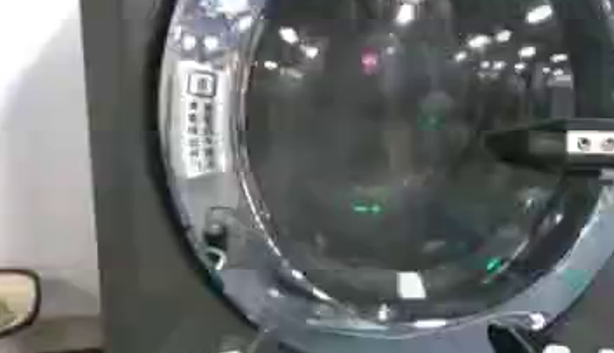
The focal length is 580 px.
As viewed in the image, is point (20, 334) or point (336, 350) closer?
point (336, 350)

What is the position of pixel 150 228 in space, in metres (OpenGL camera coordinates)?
(-0.152, -0.052, -0.577)

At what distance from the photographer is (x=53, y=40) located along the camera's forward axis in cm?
126.4

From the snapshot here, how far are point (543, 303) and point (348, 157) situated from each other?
26.1 centimetres

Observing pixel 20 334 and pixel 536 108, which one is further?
pixel 20 334

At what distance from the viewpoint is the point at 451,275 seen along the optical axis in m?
0.61

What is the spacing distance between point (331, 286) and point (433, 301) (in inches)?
4.39

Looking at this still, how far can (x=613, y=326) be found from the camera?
2.337 ft

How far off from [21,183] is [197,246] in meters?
0.91

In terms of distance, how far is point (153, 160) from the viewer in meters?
0.56

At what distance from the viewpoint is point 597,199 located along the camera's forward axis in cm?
57.5

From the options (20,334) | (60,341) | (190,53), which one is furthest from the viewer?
(60,341)

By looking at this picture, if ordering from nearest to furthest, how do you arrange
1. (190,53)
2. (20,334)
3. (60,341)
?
(190,53)
(20,334)
(60,341)

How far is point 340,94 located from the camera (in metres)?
0.59

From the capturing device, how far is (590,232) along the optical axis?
57.9 cm

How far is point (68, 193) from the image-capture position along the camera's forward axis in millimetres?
1316

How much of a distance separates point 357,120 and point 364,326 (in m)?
0.21

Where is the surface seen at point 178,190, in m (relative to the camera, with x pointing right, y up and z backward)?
(-0.115, -0.013, -0.533)

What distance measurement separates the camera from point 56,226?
132.0 cm

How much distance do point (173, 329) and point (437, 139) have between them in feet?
1.12

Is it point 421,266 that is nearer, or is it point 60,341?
point 421,266

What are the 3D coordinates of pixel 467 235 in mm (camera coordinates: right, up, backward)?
(178, -66, -623)

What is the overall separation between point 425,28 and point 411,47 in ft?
0.08
